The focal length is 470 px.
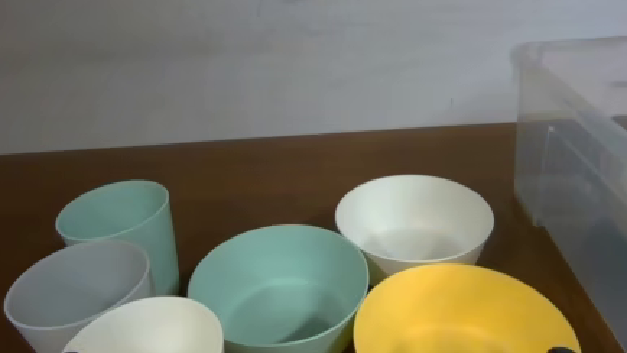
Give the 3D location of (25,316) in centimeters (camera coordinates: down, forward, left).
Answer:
(7.7, 25.5, 15.9)

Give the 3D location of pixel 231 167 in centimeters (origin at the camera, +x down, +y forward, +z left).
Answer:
(-1.0, 56.7, 9.7)

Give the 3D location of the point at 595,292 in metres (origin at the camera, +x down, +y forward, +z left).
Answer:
(0.080, 0.315, -0.196)

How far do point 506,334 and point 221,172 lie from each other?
36.5cm

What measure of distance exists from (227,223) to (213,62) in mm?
234

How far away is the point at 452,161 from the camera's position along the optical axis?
0.529 meters

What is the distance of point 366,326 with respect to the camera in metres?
0.272

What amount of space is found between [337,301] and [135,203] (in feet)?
0.566

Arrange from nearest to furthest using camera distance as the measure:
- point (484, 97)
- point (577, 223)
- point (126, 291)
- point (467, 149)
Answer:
1. point (126, 291)
2. point (577, 223)
3. point (467, 149)
4. point (484, 97)

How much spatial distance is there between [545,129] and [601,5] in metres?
0.288

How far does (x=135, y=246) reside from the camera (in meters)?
0.287

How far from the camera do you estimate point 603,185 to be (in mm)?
282

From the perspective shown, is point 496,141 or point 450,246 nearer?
point 450,246

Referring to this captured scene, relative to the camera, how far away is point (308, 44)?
57.9cm

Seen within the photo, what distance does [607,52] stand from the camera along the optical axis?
15.84 inches

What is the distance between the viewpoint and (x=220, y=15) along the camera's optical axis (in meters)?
0.568

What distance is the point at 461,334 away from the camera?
304 millimetres

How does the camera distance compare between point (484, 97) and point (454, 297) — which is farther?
point (484, 97)

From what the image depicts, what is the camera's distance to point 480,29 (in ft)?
1.847

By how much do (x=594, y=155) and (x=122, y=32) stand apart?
525 mm

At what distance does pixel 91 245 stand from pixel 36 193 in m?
0.318

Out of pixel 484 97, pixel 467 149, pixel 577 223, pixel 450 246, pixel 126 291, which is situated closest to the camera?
pixel 126 291

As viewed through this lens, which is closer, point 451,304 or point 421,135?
point 451,304
